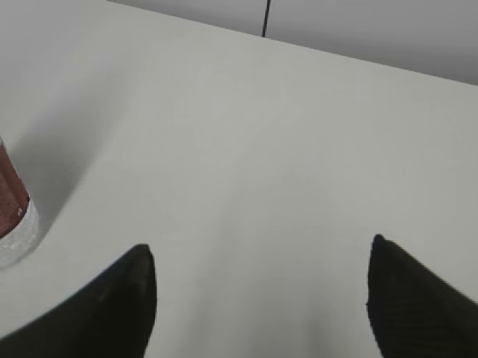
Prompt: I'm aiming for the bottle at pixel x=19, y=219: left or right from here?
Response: Left, as far as I can tell.

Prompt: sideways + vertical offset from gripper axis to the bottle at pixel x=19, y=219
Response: Move 14.7 centimeters left and 5.0 centimeters down.

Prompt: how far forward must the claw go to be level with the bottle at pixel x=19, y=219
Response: Roughly 12.5 centimeters ahead of the tips.

